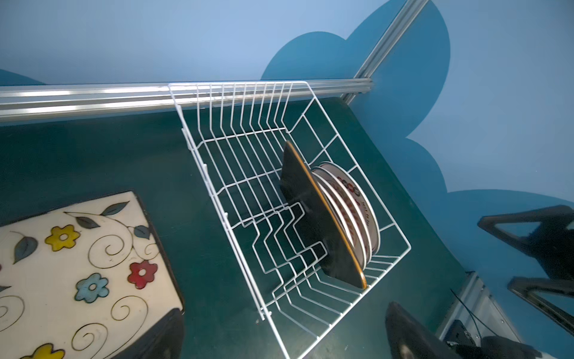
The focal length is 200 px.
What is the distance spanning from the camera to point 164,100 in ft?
1.178

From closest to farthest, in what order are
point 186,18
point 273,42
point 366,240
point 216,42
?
point 366,240
point 186,18
point 216,42
point 273,42

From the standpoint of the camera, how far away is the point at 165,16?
12.37 inches

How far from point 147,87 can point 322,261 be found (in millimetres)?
418

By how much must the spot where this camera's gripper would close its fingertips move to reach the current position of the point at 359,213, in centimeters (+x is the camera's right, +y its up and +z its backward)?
(11.3, 2.9, -20.0)

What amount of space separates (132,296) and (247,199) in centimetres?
23.7

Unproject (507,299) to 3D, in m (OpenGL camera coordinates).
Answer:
(0.685, -0.284, -0.608)

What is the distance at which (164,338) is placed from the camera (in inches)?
2.96

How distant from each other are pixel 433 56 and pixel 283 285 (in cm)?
72.8

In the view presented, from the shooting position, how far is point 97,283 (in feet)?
0.887

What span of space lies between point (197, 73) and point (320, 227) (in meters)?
0.384

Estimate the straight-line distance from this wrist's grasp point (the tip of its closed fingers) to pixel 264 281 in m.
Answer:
0.306

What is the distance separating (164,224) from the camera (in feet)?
1.148

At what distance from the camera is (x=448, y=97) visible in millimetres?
589

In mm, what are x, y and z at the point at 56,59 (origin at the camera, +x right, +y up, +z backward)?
(-326, 188, -290)

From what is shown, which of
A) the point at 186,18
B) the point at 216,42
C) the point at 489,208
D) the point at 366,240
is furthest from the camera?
the point at 489,208

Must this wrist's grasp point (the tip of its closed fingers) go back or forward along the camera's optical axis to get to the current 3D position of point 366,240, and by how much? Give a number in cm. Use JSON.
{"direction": "forward", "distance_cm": 19.6}

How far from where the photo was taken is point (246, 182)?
0.447m

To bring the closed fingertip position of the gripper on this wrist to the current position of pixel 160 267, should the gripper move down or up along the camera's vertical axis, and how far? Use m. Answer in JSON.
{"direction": "down", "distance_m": 0.048}

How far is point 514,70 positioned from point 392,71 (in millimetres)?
288

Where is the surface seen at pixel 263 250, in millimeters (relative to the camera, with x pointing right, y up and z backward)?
(-39, -99, -405)

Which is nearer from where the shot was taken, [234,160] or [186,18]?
[186,18]

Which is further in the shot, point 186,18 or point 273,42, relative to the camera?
point 273,42

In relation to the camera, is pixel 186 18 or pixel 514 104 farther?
pixel 514 104

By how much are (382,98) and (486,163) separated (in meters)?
0.360

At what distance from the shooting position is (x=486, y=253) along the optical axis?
0.618 meters

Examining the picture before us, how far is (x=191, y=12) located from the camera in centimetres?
32.6
